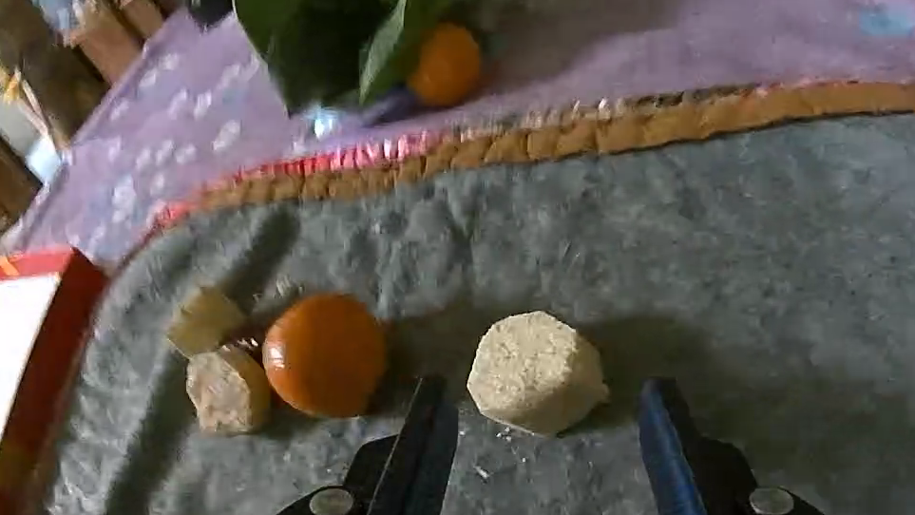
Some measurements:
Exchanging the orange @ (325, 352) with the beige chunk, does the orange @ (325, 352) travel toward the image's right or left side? right
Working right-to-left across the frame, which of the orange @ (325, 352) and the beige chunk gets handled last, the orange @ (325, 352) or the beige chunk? the orange
